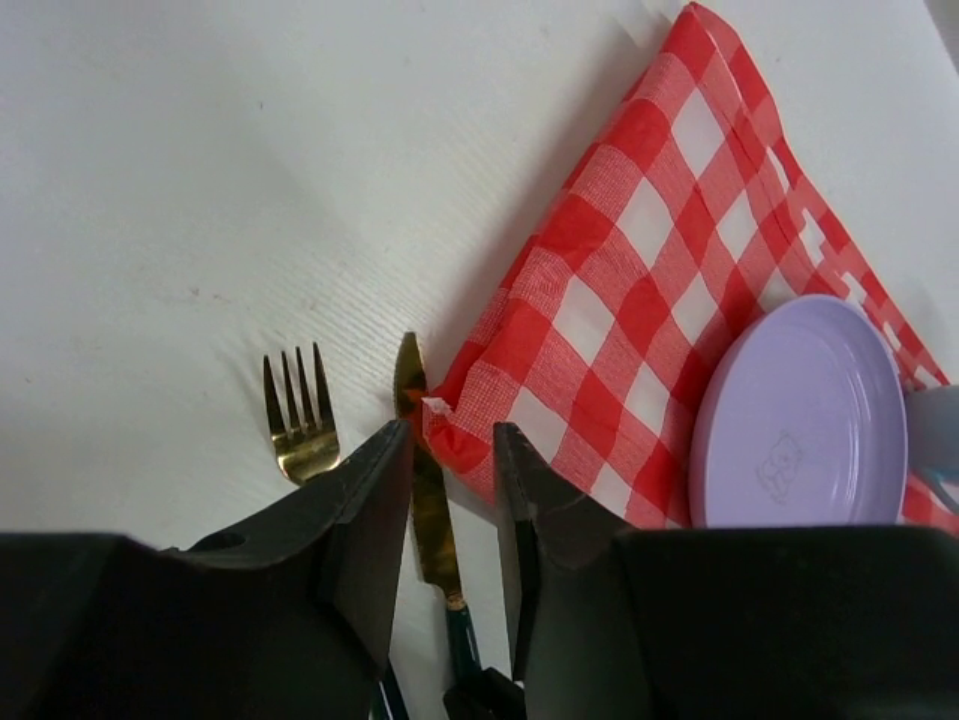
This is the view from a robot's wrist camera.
In a straight line, how far is the knife located at <430, 510> from the fingertips? (in meters)
=> around 0.105 m
Must the jaws be moved left so they line up with the lilac plate located at <800, 423>? Yes or no?
=> no
how far is the checkered cloth located at <687, 224> in front of gripper along the direction its pointing
(in meters)
=> around 0.146 m
Find the left/right offset of the checkered cloth located at <687, 224> relative to the tips of the gripper. (in meters)
=> right 0.103 m
How long is a straight line from the fingertips to the blue mug located at <931, 408>? (in meters)
=> around 0.413 m
